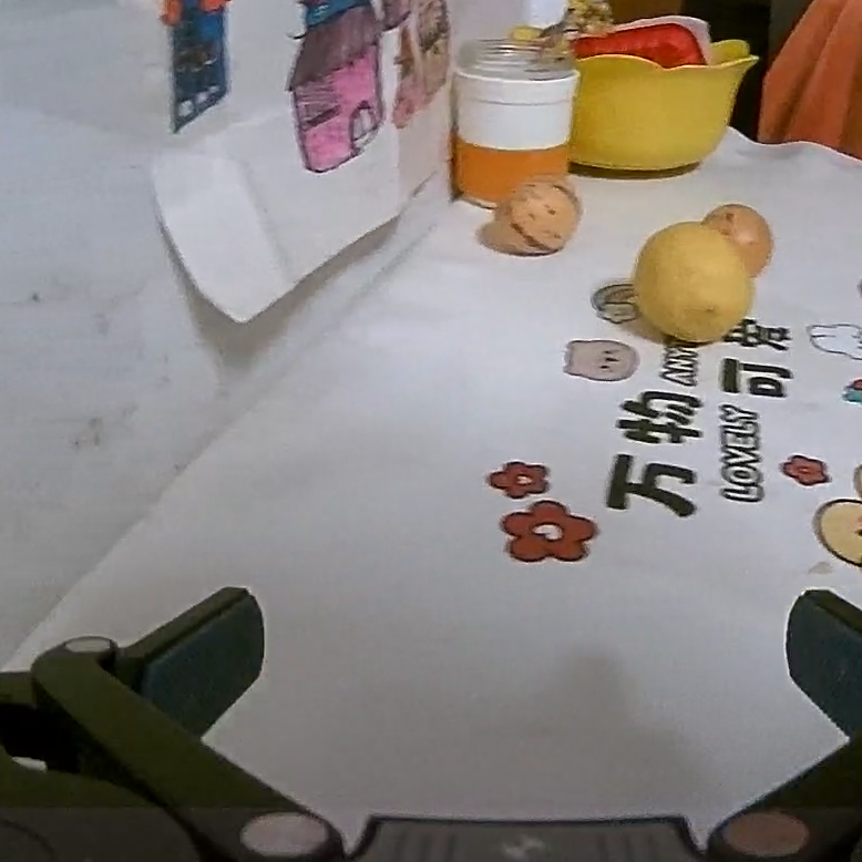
Which way, left or right in the camera view, would the jar need to slide to close the horizontal gap with the yellow fruit seen at <693, 286>?

right

If you cropped inward from the left edge of this photo, which would be cut off first, the yellow fruit seen at <693, 286> or the jar?

the jar

